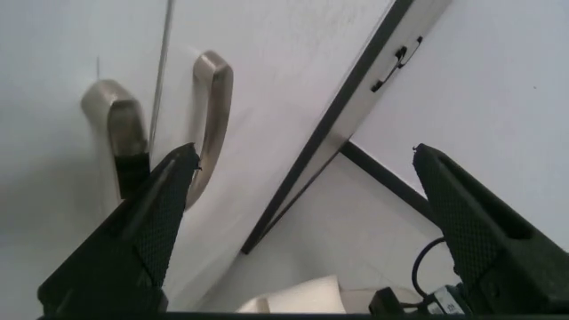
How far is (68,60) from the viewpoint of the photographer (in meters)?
0.09

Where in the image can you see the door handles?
(213, 107)

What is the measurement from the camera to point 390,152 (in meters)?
1.19

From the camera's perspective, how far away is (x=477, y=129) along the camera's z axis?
1.03m

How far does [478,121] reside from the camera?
1.02 m

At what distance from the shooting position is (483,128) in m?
1.02
